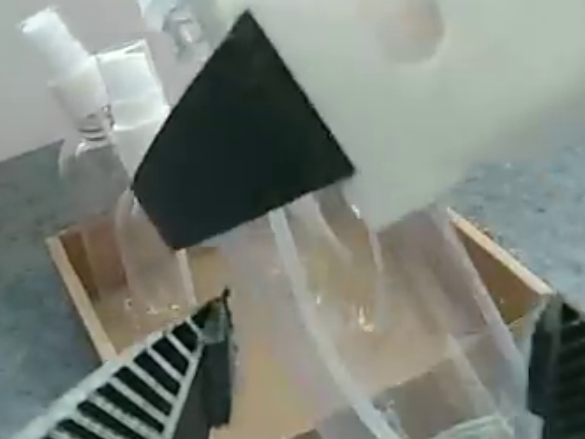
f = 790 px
Query: How far away from the viewer does the spot at <184, 164> sit? Report lengths in cm. Reply in plain English.
Result: That's 12.0 centimetres.
Query: Range to the spot at <464, 89>? Report lengths in cm. Reply in plain English.
Result: Roughly 8.8 centimetres from the viewpoint.
Query: The spot at <259, 411> and the spot at <561, 57>: which is further from the camera? Reply in plain English.
Result: The spot at <259, 411>, I'd say.
